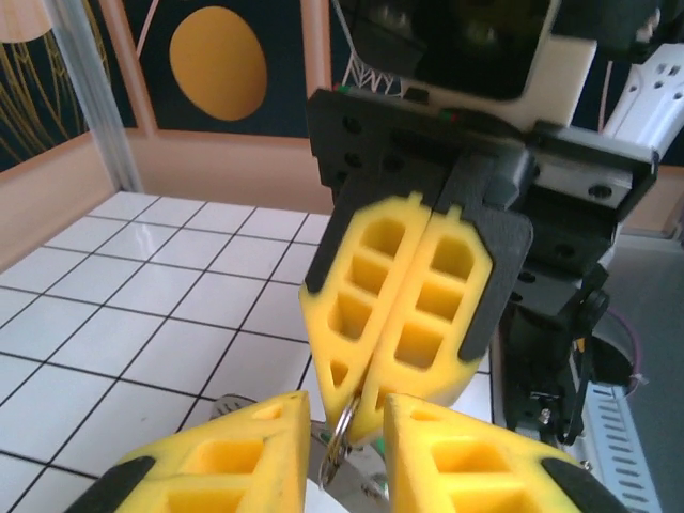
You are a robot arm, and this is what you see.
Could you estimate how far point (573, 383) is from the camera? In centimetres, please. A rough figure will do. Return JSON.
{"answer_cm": 43}
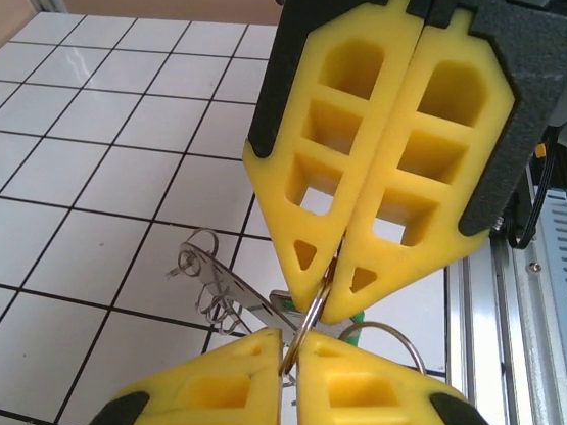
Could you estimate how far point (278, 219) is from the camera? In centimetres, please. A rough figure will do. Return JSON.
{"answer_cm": 9}
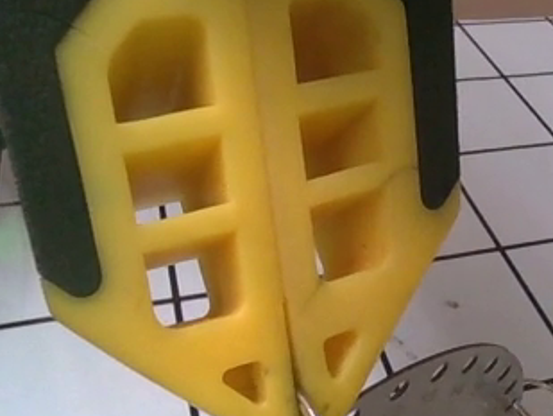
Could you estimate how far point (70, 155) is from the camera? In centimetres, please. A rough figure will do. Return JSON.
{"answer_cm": 8}
